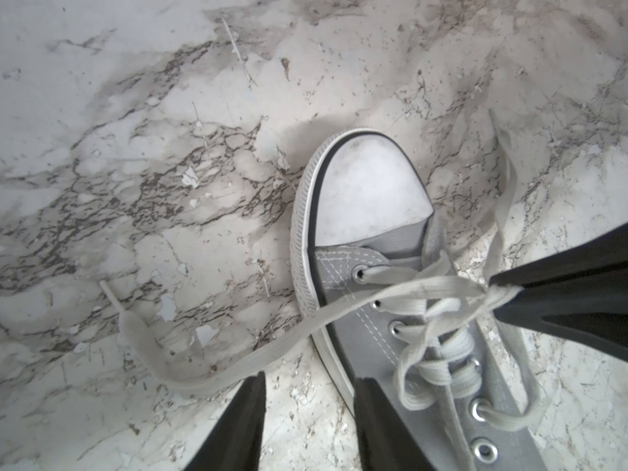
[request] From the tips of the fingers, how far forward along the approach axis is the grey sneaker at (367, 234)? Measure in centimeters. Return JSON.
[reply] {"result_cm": 5.4}
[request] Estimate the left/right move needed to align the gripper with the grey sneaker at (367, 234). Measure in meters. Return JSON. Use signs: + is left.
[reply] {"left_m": -0.028}
